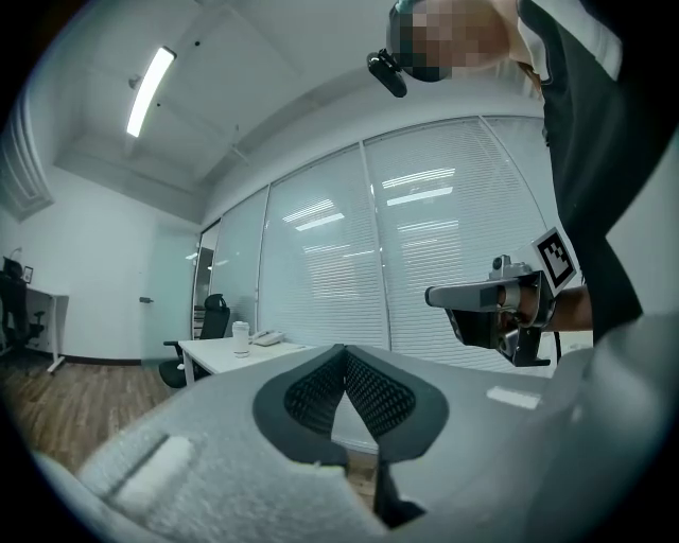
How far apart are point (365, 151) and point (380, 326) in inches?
55.53

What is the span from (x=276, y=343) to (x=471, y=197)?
5.496 ft

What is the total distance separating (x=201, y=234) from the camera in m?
2.41

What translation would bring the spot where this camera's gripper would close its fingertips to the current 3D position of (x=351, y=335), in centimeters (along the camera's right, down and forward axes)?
(5.0, 37.0, 86.1)

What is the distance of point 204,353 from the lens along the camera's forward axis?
0.68 m

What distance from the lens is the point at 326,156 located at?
4.479 ft

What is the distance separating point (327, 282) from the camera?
3.641ft

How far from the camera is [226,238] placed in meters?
1.85

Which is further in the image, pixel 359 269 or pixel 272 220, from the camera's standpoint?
pixel 272 220

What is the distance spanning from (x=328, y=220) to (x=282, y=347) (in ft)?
3.24

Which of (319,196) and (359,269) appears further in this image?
(319,196)

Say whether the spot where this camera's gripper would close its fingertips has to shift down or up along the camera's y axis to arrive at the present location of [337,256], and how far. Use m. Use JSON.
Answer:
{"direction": "up", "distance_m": 0.144}

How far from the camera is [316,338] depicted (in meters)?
1.06

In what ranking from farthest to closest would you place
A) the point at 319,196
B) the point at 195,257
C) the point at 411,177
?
the point at 195,257 > the point at 319,196 > the point at 411,177

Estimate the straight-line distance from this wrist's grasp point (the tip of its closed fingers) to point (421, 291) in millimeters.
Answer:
882

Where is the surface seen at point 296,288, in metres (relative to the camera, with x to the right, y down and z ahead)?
(-0.356, 0.155, 1.207)

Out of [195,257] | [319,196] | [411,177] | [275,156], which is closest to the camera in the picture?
[411,177]

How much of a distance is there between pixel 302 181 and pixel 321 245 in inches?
29.95

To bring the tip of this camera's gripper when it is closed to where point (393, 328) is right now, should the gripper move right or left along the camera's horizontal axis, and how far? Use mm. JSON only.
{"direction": "right", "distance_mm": 290}

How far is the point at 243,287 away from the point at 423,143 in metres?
2.11

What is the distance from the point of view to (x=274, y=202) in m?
1.55

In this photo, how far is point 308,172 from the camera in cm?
143.7

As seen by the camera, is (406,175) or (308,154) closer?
(406,175)

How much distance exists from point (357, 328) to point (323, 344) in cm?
27.5

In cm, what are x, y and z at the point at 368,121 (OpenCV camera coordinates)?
(26.3, -149.6, 126.9)

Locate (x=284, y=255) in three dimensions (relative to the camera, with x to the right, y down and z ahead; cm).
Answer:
(-49.4, -12.0, 132.4)

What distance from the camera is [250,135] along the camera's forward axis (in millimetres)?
1877
